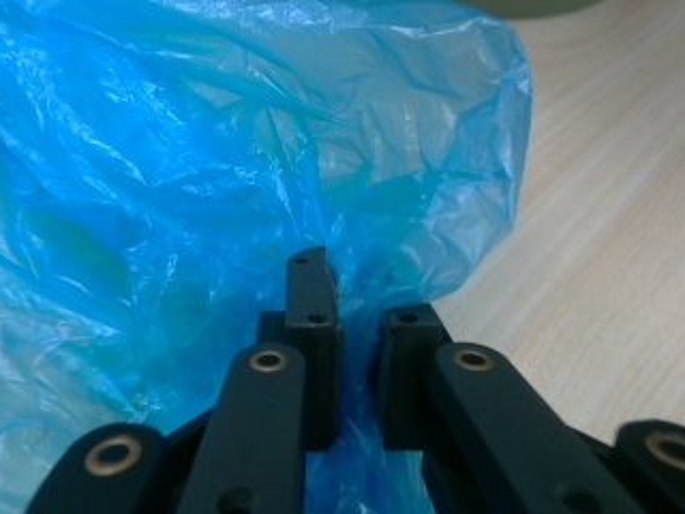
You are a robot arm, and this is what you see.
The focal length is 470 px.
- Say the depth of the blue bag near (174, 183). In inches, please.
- The z-distance from the camera to the blue bag near (174, 183) is 5.1 in.
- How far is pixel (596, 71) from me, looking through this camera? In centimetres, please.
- Pixel (596, 71) has a depth from the camera of 19.1 cm.
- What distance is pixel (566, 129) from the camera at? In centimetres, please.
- Pixel (566, 129) lies at roughly 17.2 cm from the camera.
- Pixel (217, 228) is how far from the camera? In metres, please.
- The camera sees pixel (217, 228) at a depth of 0.121 m.
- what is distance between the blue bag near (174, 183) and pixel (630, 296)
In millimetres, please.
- The distance separating the blue bag near (174, 183) and pixel (630, 296) is roughly 134 mm.
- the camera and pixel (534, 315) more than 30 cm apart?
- no
